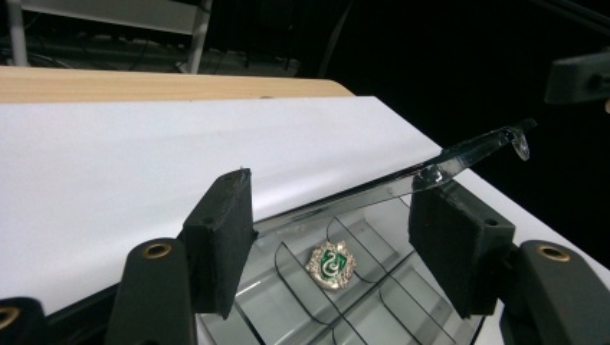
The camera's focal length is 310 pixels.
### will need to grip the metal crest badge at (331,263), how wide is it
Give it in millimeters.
That'd be about 33 millimeters.

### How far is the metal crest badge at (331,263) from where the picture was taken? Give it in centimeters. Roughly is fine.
Roughly 23 centimeters.

